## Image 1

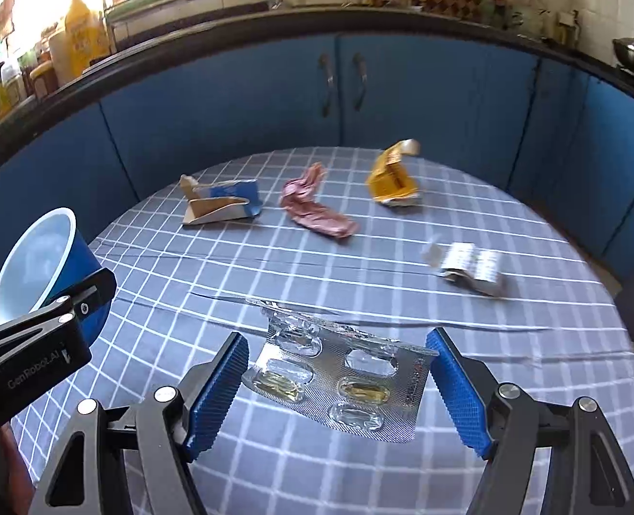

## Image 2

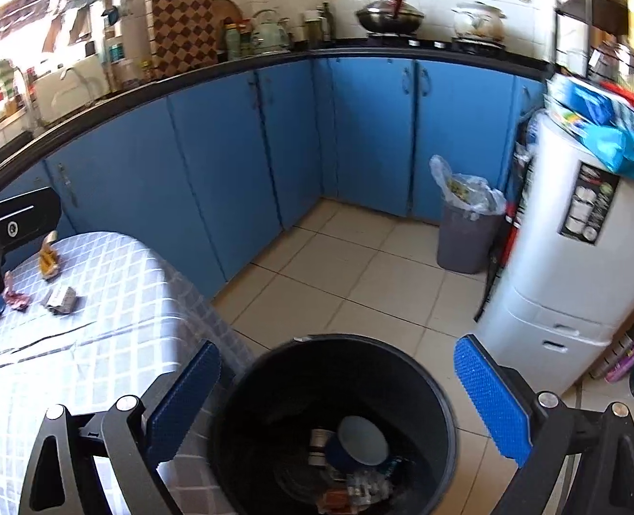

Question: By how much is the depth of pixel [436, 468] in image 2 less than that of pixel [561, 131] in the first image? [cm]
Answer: 64.0cm

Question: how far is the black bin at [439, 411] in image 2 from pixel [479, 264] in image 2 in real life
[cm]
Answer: ~96.6cm

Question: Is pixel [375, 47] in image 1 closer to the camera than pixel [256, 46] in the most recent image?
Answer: yes

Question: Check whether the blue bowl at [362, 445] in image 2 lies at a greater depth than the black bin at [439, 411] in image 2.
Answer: yes

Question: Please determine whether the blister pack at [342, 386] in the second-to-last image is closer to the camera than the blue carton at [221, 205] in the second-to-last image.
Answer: yes

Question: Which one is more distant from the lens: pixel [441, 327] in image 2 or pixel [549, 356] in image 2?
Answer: pixel [441, 327] in image 2

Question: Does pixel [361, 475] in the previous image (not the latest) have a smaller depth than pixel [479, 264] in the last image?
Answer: yes

